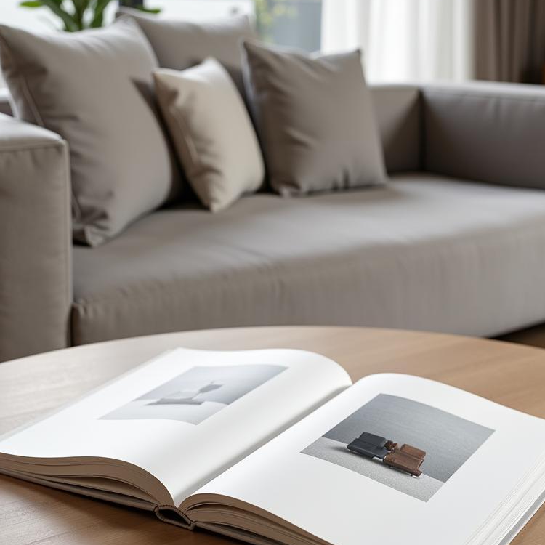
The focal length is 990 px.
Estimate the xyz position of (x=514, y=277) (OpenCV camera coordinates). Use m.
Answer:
(0.59, 0.01, 2.40)

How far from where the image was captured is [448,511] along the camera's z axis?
2.52 ft

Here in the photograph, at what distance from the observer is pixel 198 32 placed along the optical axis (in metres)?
2.64

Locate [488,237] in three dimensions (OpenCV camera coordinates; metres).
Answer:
(0.51, -0.08, 2.33)

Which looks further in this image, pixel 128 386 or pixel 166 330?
pixel 166 330

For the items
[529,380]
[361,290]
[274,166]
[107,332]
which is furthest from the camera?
[274,166]

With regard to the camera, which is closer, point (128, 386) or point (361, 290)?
point (128, 386)

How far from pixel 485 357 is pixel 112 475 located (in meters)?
0.56

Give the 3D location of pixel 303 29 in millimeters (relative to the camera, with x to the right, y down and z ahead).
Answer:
(148, -1164, 4726)

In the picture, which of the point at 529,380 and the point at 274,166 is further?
the point at 274,166

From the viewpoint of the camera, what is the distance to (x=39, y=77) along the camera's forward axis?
2015 millimetres

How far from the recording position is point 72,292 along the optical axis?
1.76 metres

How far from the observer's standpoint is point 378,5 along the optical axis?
173 inches

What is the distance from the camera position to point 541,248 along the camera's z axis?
2.45 meters

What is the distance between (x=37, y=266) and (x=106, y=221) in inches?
14.6

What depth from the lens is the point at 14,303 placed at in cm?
168

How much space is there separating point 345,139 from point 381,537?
6.41 ft

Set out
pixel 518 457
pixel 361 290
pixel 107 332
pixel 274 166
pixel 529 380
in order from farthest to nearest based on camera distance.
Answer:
pixel 274 166
pixel 361 290
pixel 107 332
pixel 529 380
pixel 518 457

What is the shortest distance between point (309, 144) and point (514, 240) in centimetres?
58

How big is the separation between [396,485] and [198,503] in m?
0.16

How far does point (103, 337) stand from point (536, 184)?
1.52 meters

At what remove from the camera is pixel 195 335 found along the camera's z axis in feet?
4.14

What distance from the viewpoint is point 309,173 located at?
8.37 feet
